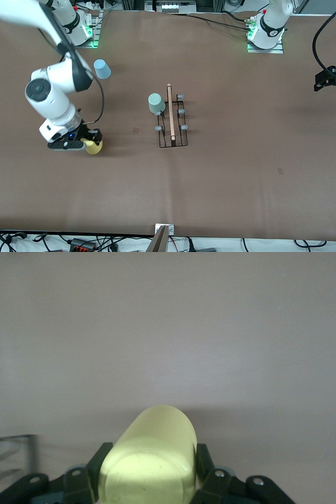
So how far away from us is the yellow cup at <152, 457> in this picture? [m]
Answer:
About 0.118 meters.
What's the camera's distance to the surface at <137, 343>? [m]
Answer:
About 0.334 meters.
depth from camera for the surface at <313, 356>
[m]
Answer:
About 0.305 meters.
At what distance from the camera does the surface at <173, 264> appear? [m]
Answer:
About 0.336 meters.
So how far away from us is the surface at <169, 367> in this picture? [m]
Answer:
About 0.326 meters.
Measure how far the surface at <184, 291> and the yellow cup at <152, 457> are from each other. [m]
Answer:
About 0.287 meters.
